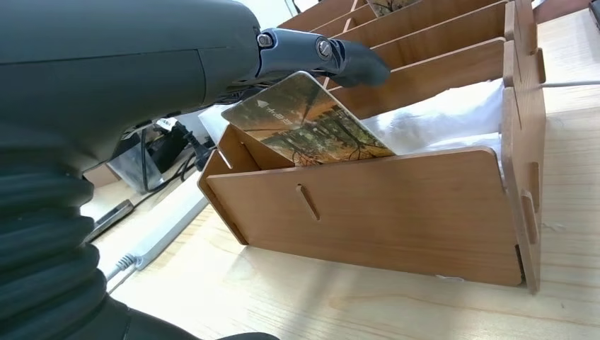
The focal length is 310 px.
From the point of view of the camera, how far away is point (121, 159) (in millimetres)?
569

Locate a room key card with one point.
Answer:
(312, 120)
